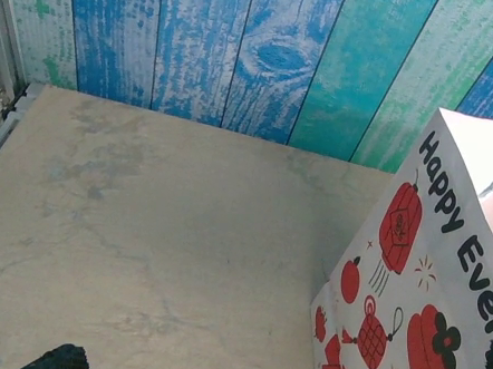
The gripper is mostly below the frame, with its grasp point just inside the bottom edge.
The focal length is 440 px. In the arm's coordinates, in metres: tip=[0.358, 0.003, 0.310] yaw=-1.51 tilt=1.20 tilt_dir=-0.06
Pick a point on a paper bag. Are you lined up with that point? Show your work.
Paper bag: pixel (418, 297)
Going straight down, the gripper lands: below the picture
Offset right in the picture ≈ 0.113 m
Offset up in the picture ≈ 0.093 m
Picture right, in the arm's axes = (cos(yaw), sin(yaw)) = (cos(-1.51), sin(-1.51)) = (0.061, -0.998)
Picture up, in the arm's axes = (-sin(yaw), cos(yaw)) = (0.998, 0.061)
Move = offset right × picture right + offset up × picture up = 0.113 × (0.061, -0.998) + 0.093 × (0.998, 0.061) = (0.100, -0.107) m
New position = tip + move = (0.358, 0.003) + (0.100, -0.107) = (0.458, -0.104) m
Length of the move = √(0.100² + (-0.107)²) = 0.146 m
Lined up (within 0.02 m)? 0.146 ≥ 0.02, so no
